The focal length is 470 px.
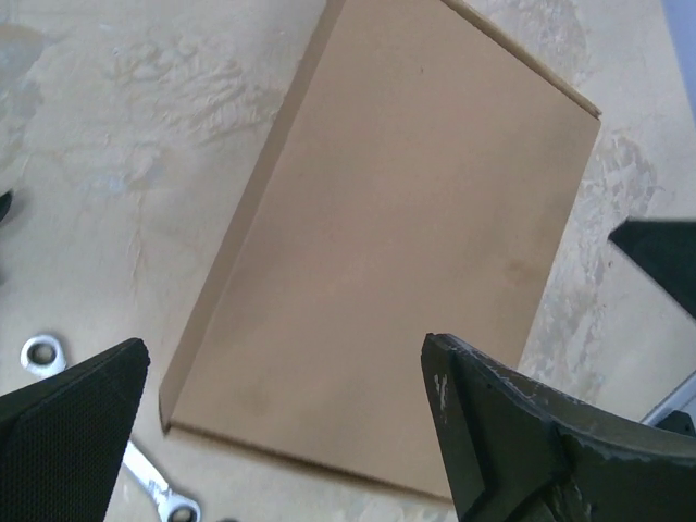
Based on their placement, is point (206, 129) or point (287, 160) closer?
point (287, 160)

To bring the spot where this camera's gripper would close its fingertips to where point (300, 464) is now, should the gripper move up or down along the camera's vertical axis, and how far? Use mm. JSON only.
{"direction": "down", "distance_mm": 74}

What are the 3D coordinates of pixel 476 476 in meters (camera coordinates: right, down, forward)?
(0.031, 0.053, 0.115)

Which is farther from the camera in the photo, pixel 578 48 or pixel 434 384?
pixel 578 48

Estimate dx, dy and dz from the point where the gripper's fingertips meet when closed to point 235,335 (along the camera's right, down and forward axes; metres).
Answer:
(-0.033, 0.008, 0.063)

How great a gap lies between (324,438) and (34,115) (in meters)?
0.22

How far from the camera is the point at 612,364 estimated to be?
16.30 inches

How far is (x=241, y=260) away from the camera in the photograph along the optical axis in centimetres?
21.1

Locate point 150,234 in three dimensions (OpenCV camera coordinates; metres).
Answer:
(-0.109, -0.015, 0.250)

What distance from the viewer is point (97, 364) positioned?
0.11m

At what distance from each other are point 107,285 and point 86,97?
9.9 centimetres

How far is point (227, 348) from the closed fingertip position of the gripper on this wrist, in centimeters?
7.3

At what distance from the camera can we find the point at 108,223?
24.1 centimetres

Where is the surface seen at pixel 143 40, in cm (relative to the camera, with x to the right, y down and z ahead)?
(-11.2, -12.0, 24.7)

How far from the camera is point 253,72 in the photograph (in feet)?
0.90

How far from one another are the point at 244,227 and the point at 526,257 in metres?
0.17

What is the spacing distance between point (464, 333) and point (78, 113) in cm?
23.9

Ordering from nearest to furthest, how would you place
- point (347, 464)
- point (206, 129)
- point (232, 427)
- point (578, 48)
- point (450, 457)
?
point (450, 457), point (232, 427), point (347, 464), point (206, 129), point (578, 48)

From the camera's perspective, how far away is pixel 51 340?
0.746ft

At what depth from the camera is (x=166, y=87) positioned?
25.3cm

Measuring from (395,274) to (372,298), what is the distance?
0.02 metres

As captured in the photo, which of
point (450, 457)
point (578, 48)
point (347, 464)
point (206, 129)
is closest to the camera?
point (450, 457)

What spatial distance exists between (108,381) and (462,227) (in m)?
0.20

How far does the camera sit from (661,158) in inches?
17.21

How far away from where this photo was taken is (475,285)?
0.27 m

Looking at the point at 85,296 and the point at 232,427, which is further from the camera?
the point at 85,296

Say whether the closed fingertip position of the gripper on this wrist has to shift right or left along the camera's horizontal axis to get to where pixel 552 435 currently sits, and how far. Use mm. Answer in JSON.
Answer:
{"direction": "right", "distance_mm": 53}
